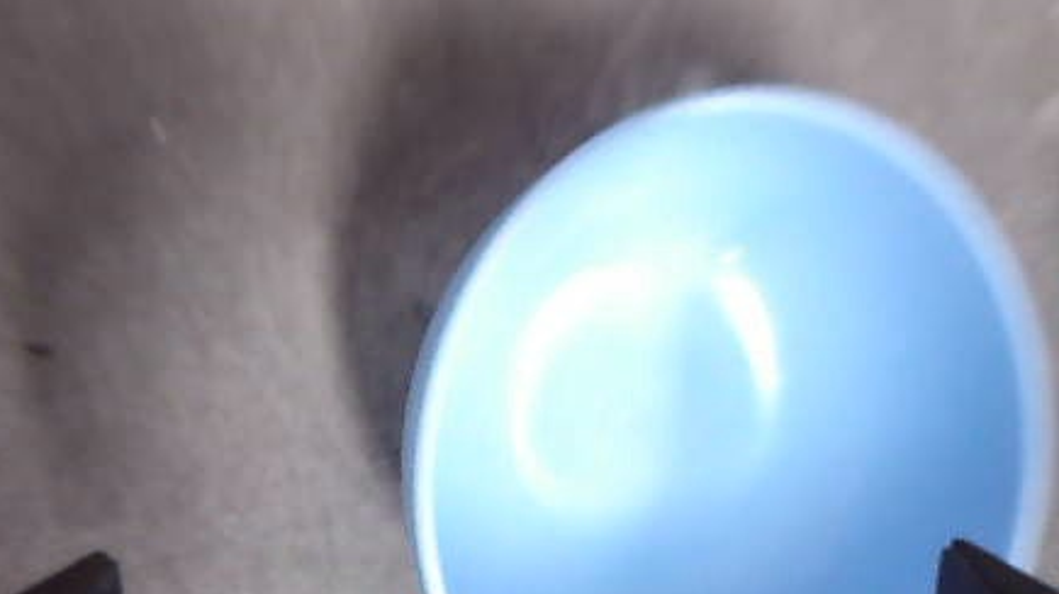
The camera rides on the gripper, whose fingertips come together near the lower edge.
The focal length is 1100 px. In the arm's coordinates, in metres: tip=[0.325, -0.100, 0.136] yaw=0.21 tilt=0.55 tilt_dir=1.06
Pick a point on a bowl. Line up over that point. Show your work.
Bowl: at (729, 373)
Spot straight below the gripper: (397, 511)
Gap right in the picture: about 0.094 m
Gap up in the picture: about 0.022 m
Picture right, in the arm's axes = (cos(yaw), sin(yaw)) = (cos(0.21), sin(0.21)) = (0.978, 0.208)
Picture up, in the arm's axes = (-sin(yaw), cos(yaw)) = (-0.208, 0.978)
Move = gap right * picture right + gap up * picture up = 0.094 * (0.978, 0.208) + 0.022 * (-0.208, 0.978) = (0.087, 0.041) m
New position = tip + move = (0.325, -0.100) + (0.087, 0.041) = (0.412, -0.059) m
Length of the move = sqrt(0.087^2 + 0.041^2) = 0.096 m
Lined up to begin with (within 0.02 m)? 0.096 >= 0.02, so no
